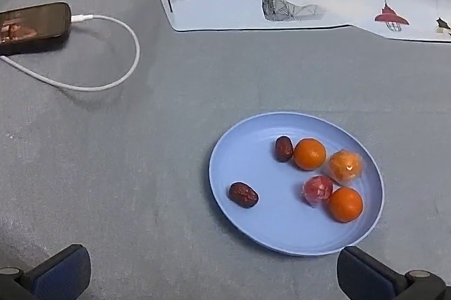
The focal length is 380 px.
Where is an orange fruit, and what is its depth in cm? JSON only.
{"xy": [308, 153], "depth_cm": 42.1}
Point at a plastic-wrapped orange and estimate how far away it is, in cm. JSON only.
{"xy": [345, 165], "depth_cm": 40.6}
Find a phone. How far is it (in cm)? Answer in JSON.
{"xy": [29, 28], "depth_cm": 32.0}
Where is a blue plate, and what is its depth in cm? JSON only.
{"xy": [280, 222], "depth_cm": 38.6}
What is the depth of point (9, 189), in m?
0.243
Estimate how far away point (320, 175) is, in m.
0.397
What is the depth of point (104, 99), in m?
0.361
